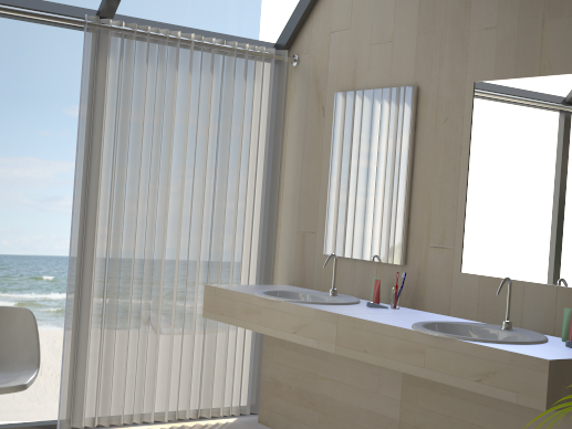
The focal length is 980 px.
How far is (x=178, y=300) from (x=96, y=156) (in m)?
0.89

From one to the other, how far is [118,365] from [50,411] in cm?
1057

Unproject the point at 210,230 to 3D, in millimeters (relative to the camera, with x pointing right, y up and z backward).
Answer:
(-406, -87, -5351)

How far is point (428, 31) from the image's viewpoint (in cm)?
466

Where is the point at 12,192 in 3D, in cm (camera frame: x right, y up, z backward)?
(-405, 32, -1482)

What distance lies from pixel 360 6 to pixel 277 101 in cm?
77

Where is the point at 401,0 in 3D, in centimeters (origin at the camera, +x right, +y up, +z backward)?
(57, 107, -485)

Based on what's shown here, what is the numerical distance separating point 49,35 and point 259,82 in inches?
402

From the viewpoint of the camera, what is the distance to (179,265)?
17.4 feet

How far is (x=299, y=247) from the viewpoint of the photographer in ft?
18.0

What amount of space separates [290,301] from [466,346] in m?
1.21

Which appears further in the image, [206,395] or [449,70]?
[206,395]

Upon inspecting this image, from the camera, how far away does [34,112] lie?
14883mm

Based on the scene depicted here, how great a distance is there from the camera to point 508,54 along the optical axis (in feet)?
13.8

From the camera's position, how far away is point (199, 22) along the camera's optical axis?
15.5 m

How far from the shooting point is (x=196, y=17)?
1552 centimetres

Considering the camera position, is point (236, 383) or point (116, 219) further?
point (236, 383)

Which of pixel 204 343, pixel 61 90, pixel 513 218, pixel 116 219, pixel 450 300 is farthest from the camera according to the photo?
pixel 61 90

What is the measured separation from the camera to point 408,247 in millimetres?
4706

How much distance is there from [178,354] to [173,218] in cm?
73

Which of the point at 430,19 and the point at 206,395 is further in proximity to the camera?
the point at 206,395

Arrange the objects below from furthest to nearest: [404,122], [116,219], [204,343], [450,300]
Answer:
[204,343] > [116,219] > [404,122] > [450,300]

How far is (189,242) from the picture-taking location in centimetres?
535
